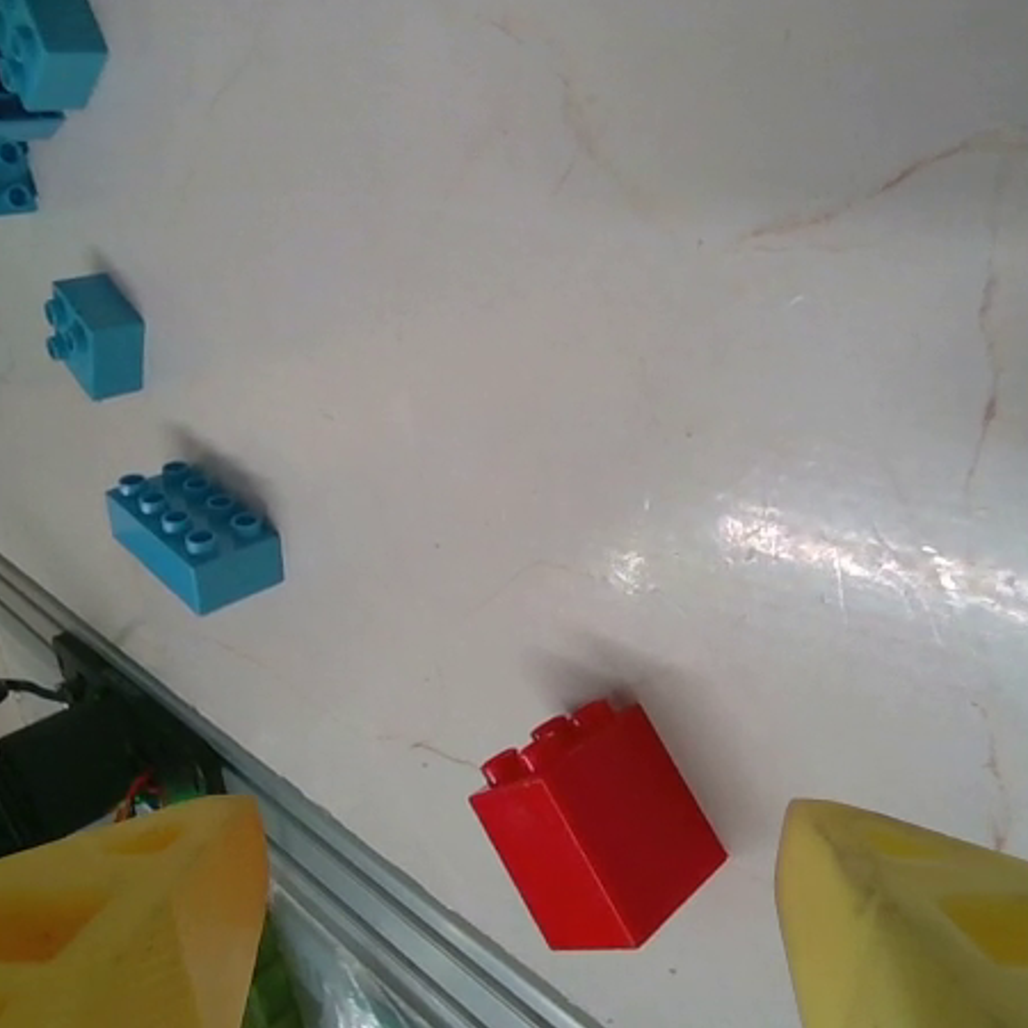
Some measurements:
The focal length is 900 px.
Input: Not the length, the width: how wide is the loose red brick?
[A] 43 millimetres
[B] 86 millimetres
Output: A
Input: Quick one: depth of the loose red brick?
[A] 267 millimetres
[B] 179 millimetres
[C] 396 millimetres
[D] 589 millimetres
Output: B
